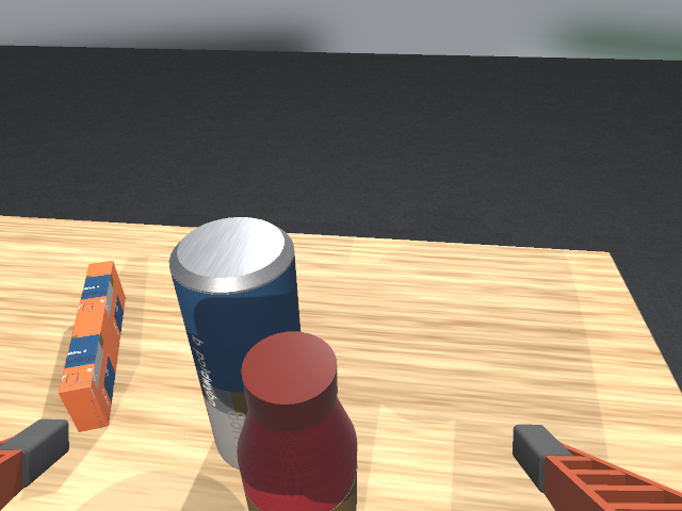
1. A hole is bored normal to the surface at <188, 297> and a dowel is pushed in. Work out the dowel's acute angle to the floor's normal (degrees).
About 90°.
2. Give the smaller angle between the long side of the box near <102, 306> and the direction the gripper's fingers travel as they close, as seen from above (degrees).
About 76°.
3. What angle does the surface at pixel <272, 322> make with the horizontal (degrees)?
About 90°.
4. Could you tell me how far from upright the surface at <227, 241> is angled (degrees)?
About 90°.
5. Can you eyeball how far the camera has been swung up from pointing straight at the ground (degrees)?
About 54°.
